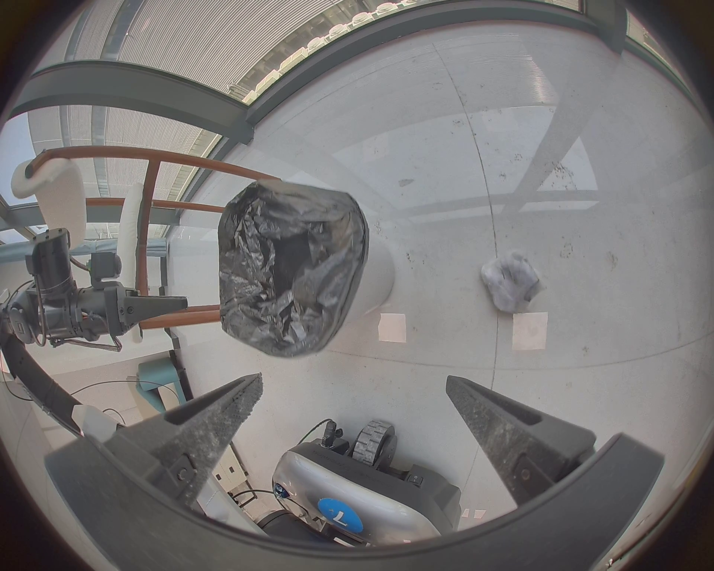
Say how far point 480,232 is from point 247,202.
[A] 18.6 cm [B] 39.3 cm
B
What's the distance to point 381,323 from the camera position?
[A] 63.8 cm [B] 43.6 cm
B
Q: distance between point 426,357 and point 288,404?
[A] 110.8 cm [B] 58.5 cm
B
